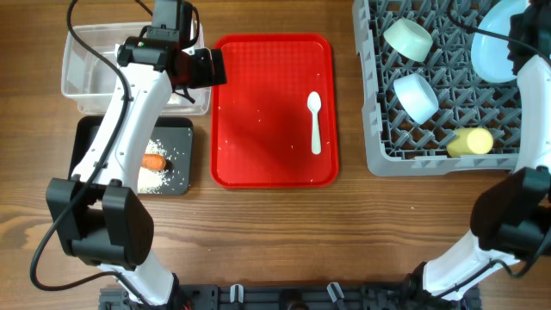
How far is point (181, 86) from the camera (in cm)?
72.2
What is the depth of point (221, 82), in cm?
73.9
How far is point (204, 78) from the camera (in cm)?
71.9
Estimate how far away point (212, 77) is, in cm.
71.8
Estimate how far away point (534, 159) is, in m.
0.452
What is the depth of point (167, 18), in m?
0.588
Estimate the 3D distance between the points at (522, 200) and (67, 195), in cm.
50.4
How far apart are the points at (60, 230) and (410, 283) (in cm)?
56.8
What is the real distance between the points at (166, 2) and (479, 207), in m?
0.528
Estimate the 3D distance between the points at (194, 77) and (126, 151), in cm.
27.8
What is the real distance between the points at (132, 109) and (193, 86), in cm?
24.6
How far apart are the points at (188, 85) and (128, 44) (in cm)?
18.8
